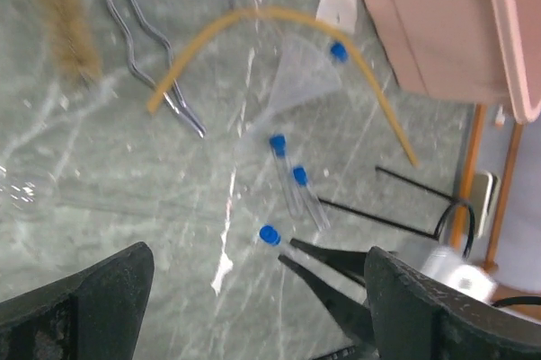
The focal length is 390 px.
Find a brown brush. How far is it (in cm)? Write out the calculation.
Pixel: (71, 40)
Edges: (48, 38), (88, 26)
Size in pixels = √((88 − 48)² + (38 − 26)²) = 42 px
Real size ≈ 2.4 cm
Distance from the camera = focal length × real size / size in pixels = 390 × 2.4 / 42 = 22.3 cm
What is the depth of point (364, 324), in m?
0.231
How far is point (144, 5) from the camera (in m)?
0.257
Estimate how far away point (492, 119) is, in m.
0.612
